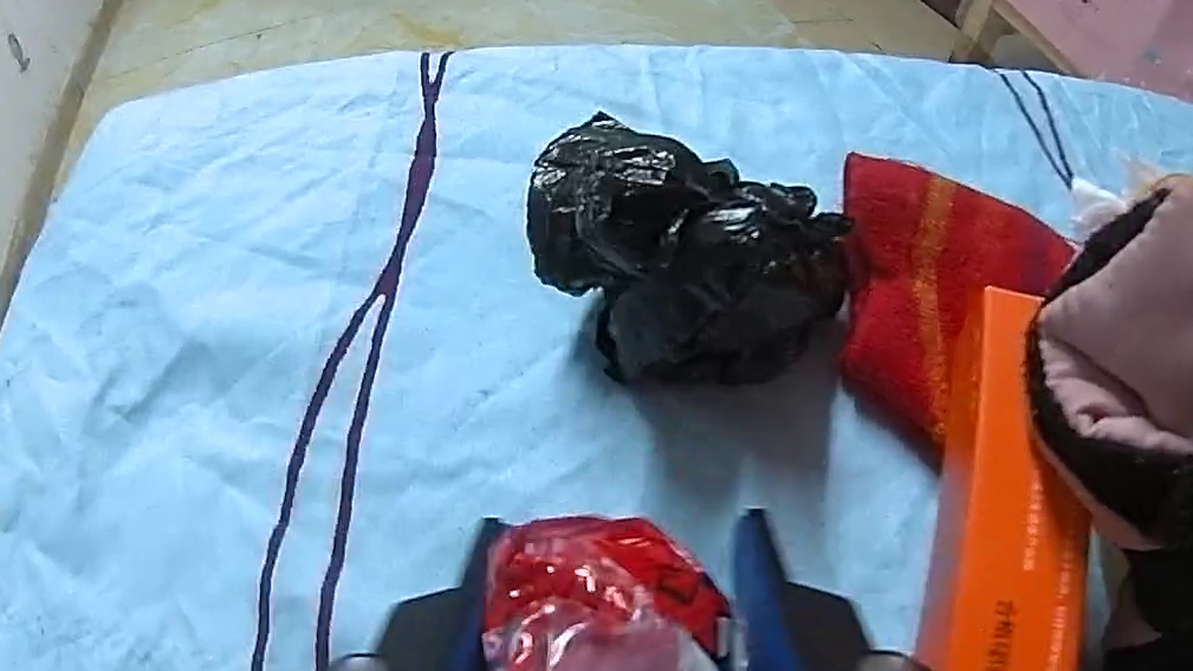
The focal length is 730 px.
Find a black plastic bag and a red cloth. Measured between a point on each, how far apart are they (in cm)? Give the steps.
Black plastic bag: at (718, 272), depth ≈ 12.0 cm
Red cloth: at (934, 240), depth ≈ 14.6 cm
Offset in the image plane ≈ 5.3 cm
Depth offset = 14.6 − 12.0 = 2.6 cm
Straight-line distance = √(offset in the image plane² + depth offset²) = √(5.3² + 2.6²) = 5.9 cm
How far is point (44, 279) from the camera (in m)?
0.150
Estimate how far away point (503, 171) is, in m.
0.181
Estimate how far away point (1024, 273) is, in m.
0.142
